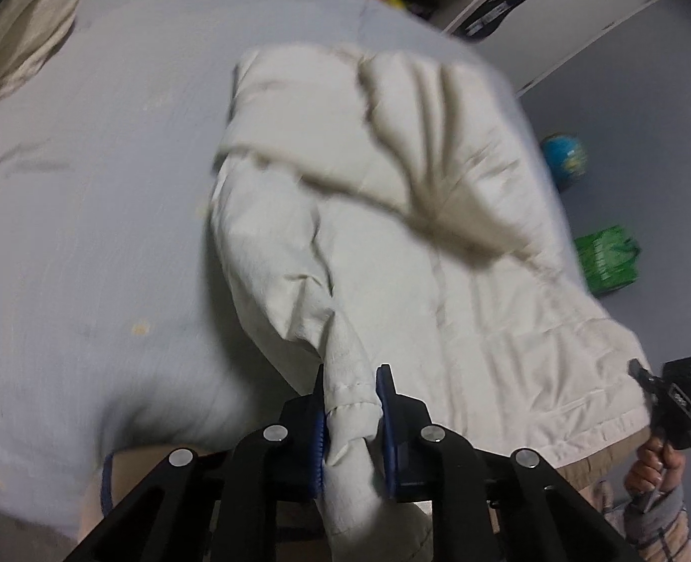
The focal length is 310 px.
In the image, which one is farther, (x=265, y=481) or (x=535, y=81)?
(x=535, y=81)

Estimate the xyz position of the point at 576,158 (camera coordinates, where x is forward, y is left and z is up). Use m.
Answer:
(1.226, -1.239, 0.691)

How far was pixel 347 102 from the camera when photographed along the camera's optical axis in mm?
296

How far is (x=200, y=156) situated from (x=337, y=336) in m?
0.262

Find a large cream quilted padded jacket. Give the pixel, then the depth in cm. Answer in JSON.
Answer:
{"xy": [406, 251], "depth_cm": 31.7}

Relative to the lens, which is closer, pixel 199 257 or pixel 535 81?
pixel 199 257

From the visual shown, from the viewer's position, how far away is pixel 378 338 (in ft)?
0.793

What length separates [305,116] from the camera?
0.870 ft

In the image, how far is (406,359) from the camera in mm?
246

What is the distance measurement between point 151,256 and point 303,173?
14.8cm

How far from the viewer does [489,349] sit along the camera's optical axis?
315 millimetres

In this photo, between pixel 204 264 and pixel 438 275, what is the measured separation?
0.779 feet

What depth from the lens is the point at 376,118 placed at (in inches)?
11.49

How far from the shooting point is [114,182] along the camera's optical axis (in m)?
0.219

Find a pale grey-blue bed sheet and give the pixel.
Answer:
[79,251]

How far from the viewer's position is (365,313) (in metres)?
0.248

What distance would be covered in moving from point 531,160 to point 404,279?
0.693 meters

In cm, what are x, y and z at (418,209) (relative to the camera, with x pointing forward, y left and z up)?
(31.9, -7.8, 7.7)

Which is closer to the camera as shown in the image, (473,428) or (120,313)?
(120,313)
